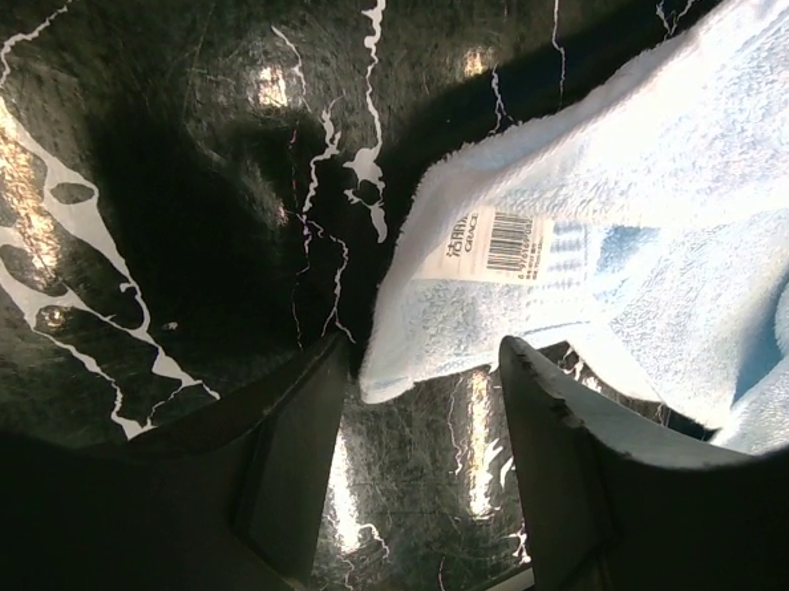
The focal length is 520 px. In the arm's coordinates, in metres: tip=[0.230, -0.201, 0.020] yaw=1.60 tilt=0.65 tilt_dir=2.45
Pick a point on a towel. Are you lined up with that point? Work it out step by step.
Towel: pixel (700, 207)
Where the gripper would land, going straight down: (412, 344)
Error right in the image ≈ 0.079 m
Error up in the image ≈ 0.040 m
Image right, in the arm's axes = (cos(yaw), sin(yaw)) = (cos(1.60), sin(1.60)) = (-0.029, 1.000)
Image up, in the arm's axes = (-sin(yaw), cos(yaw)) = (-1.000, -0.029)
Move = error right × image right + error up × image up = 0.079 × (-0.029, 1.000) + 0.040 × (-1.000, -0.029) = (-0.042, 0.078) m
Goal = tip + move = (0.230, -0.201) + (-0.042, 0.078) = (0.188, -0.123) m
Distance to move = √((-0.042)² + 0.078²) = 0.089 m
Lined up (within 0.02 m)? 0.089 ≥ 0.02, so no
